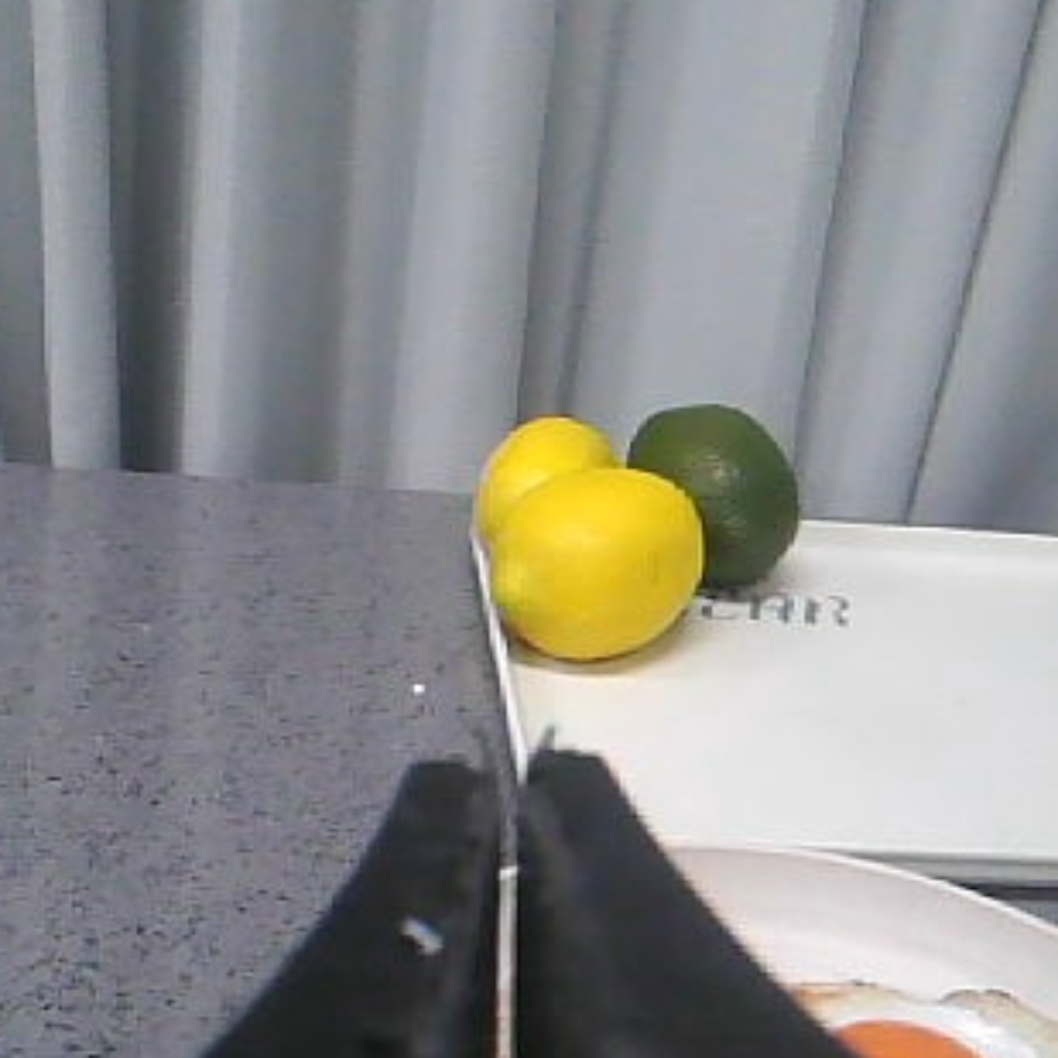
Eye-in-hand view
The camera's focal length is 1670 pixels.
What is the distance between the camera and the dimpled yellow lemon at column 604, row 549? Close to 21.5 inches.
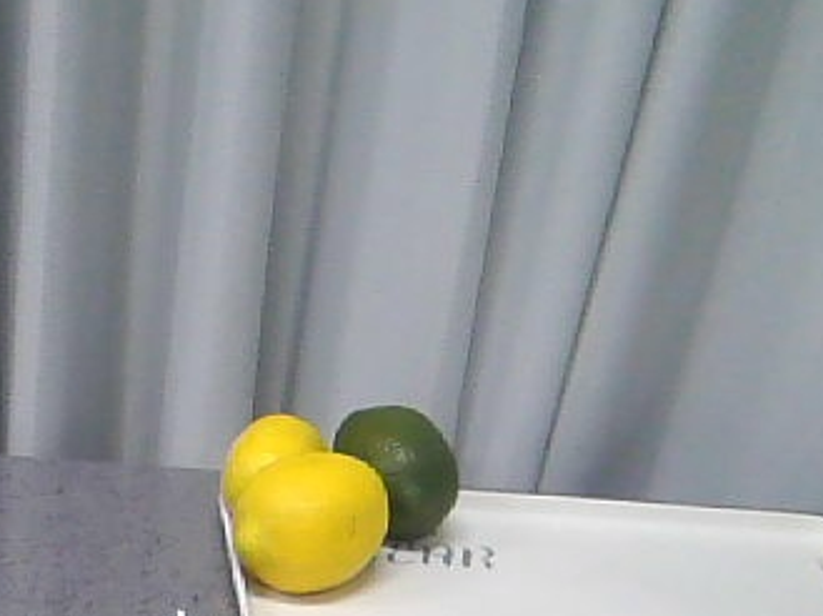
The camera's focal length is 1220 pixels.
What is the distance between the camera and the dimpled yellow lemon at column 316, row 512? Close to 21.5 inches.
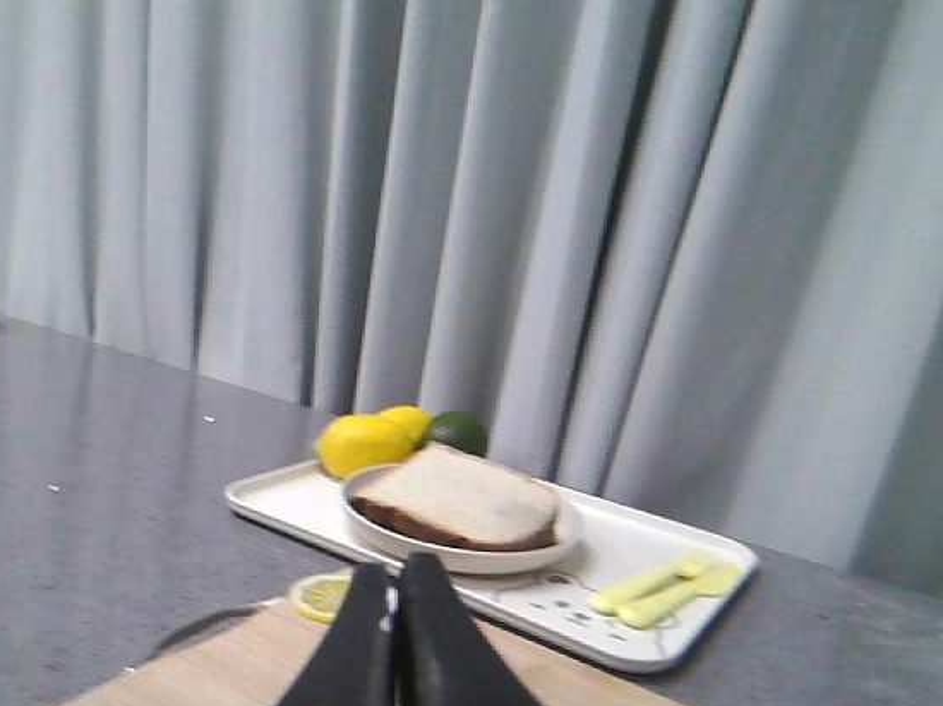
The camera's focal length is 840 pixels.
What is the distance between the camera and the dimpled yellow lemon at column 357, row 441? Close to 29.7 inches.
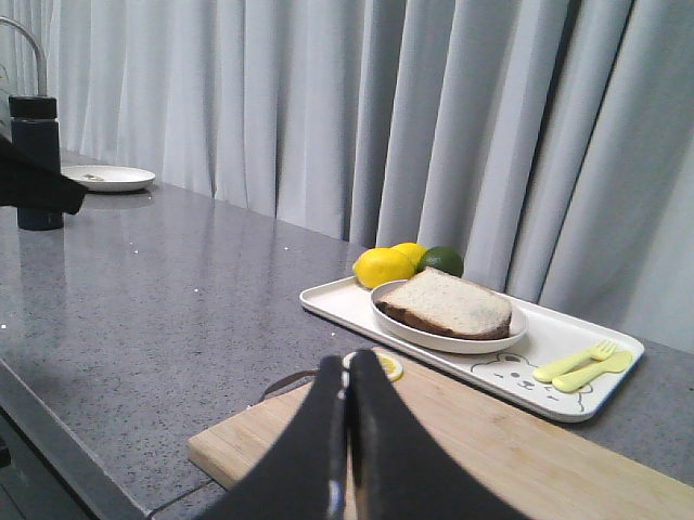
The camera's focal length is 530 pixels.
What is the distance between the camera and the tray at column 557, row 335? Close to 27.0 inches.
